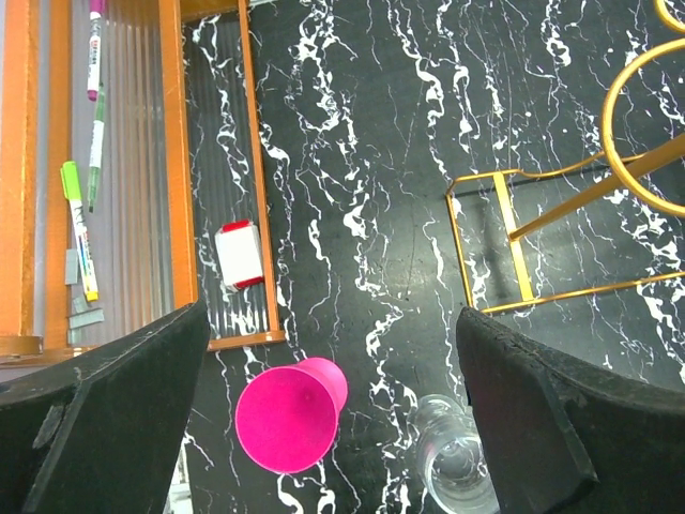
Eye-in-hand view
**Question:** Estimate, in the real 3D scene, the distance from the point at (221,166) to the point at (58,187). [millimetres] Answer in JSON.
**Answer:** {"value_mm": 204}

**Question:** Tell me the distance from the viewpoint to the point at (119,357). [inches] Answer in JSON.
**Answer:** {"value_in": 3.7}

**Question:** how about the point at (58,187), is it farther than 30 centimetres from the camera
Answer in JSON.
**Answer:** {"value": true}

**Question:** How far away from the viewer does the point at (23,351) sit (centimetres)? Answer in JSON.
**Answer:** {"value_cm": 29.7}

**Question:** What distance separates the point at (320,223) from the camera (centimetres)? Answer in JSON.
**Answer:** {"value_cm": 53.0}

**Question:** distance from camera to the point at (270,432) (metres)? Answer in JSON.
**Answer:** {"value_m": 0.370}

